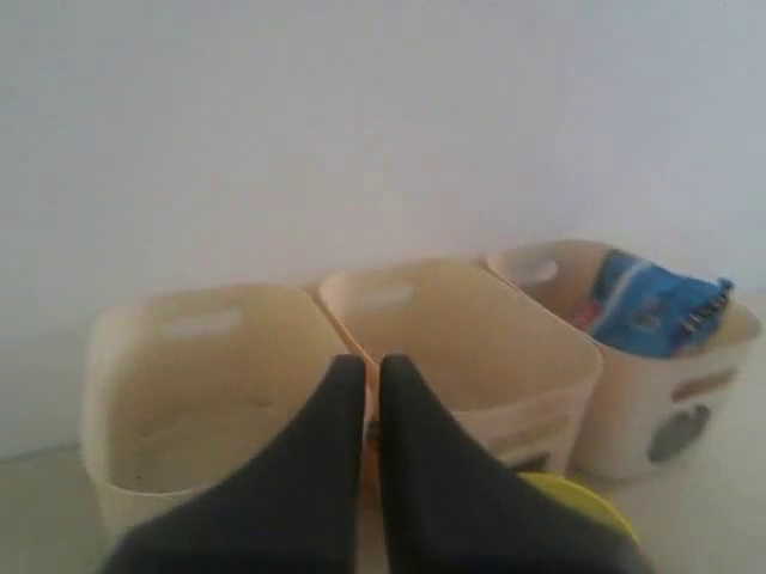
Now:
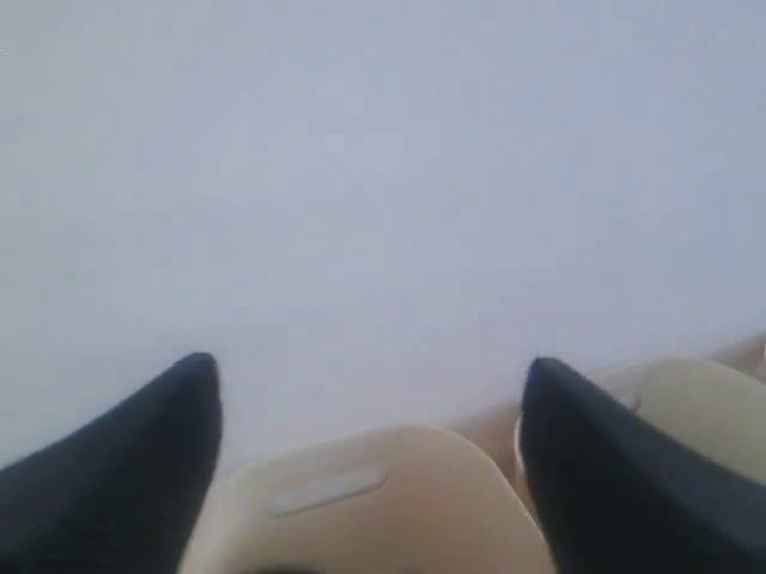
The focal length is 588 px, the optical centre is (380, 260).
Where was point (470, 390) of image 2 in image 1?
[302, 283]
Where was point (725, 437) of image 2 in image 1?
[465, 317]
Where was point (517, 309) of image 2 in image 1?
[325, 223]
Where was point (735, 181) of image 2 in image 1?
[445, 150]
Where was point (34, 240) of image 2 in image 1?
[35, 140]
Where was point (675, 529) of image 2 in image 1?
on the gripper
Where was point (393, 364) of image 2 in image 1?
[247, 254]
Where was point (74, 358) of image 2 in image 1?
[47, 220]
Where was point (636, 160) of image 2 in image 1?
[380, 130]
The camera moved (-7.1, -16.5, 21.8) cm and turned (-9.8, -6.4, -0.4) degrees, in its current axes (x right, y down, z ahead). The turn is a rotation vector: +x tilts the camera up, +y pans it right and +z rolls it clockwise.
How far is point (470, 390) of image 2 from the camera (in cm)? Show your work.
Match in image 1: (302, 283)
Lens distortion: small
Corrected for the turn = (302, 283) rotated by (9.8, 6.4, 0.4) degrees = (368, 182)
Shift in y = 182 − 390 = -208 px
Pixels from centre = 182 − 260 = -78 px
Depth = (focal length × move down − pixels from centre × move ahead) / shift = (588 × (-16.5) − (-78) × 21.8) / (-208) = (-9702 − (-1700.4)) / (-208) = -8001.6 / (-208) = 38.5 cm
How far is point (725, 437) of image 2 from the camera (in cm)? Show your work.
Match in image 1: (465, 317)
Lens distortion: small
Corrected for the turn = (465, 317) rotated by (9.8, 6.4, 0.4) degrees = (533, 217)
Shift in y = 217 − 437 = -220 px
Pixels from centre = 217 − 260 = -43 px
Depth = (focal length × move down − pixels from centre × move ahead) / shift = (588 × (-16.5) − (-43) × 21.8) / (-220) = (-9702 − (-937.4)) / (-220) = -8764.6 / (-220) = 39.8 cm
